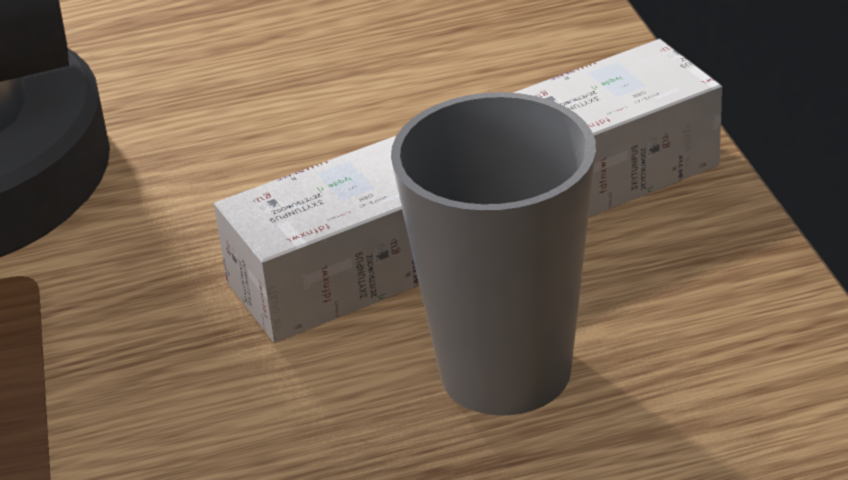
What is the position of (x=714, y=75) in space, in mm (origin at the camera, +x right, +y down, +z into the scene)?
(316, -179, 2080)

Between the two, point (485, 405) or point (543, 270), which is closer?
point (543, 270)

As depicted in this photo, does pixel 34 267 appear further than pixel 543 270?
Yes

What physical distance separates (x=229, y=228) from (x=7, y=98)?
12.0 centimetres

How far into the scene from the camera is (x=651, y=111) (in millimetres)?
719

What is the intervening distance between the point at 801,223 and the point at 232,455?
1298 mm

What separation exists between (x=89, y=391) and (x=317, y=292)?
8.7 cm

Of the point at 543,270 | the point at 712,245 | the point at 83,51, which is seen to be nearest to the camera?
the point at 543,270

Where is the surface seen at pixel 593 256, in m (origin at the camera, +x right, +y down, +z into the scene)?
(0.063, 0.006, 0.713)

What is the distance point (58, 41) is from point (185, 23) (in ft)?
0.532

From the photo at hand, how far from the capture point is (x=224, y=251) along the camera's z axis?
0.702 m

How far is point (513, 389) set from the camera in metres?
0.639

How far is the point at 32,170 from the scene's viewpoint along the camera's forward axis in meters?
0.726

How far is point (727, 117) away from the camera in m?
2.014

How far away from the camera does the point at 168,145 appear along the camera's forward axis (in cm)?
79.1

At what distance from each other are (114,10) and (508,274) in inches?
13.68

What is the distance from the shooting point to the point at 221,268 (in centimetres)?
72.3

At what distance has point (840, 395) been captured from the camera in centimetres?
64.4

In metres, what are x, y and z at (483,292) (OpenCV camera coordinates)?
(0.019, 0.017, 0.608)

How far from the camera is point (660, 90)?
28.70 inches

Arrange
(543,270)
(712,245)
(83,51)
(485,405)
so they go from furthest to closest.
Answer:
(83,51) > (712,245) > (485,405) > (543,270)

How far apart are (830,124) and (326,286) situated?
54.85 inches

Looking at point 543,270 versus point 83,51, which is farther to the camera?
point 83,51
